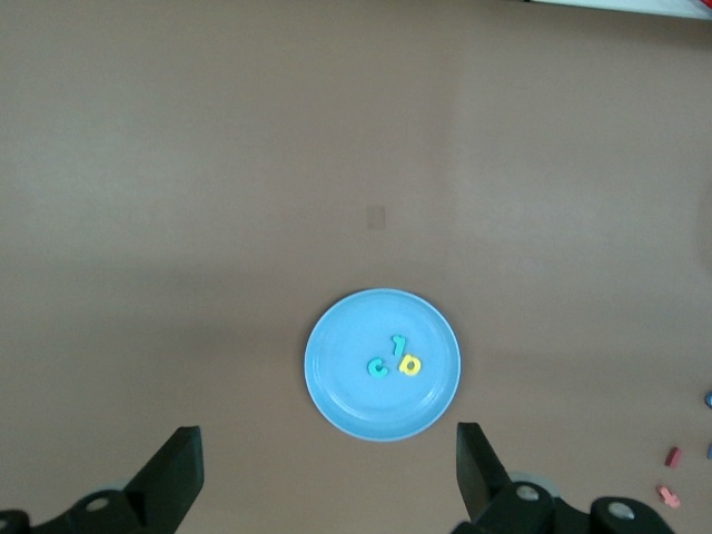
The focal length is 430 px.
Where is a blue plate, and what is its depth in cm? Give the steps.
Position in the image: (382, 362)
Edge pixels: (305, 364), (460, 364)
Apparent span = 460 − 305 = 155 px
True span ≈ 19.6 cm
Distance from the camera = focal length × true span / apparent span = 430 × 19.6 / 155 = 54.4 cm
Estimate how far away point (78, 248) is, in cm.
55.2
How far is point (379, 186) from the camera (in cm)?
54.7
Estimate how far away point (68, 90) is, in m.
0.532
